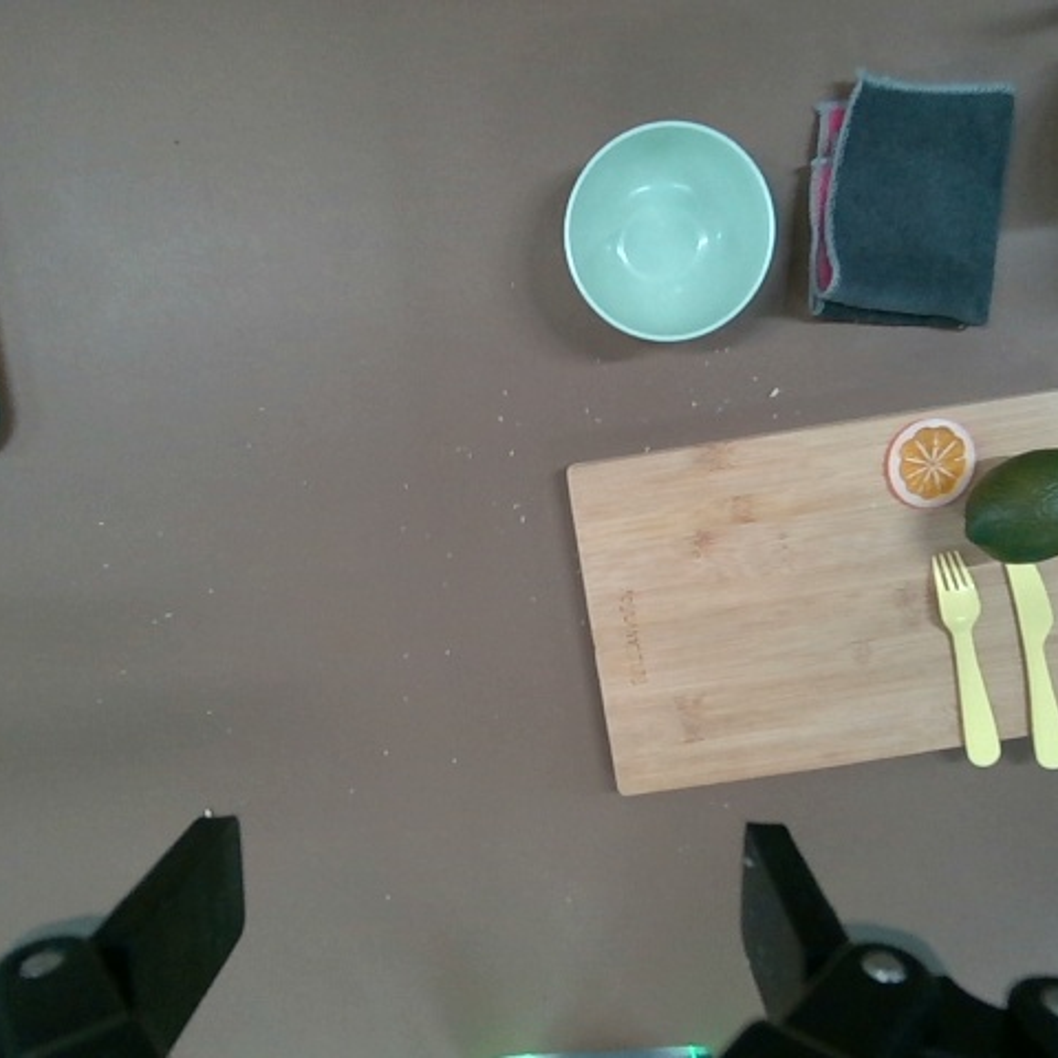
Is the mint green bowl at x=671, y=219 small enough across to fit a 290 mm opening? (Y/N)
Y

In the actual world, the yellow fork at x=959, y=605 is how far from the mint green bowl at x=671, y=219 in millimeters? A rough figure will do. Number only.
310

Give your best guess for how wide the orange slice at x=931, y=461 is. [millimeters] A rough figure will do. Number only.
57

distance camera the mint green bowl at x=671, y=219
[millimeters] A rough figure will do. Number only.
516

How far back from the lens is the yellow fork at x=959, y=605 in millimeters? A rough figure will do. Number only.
557

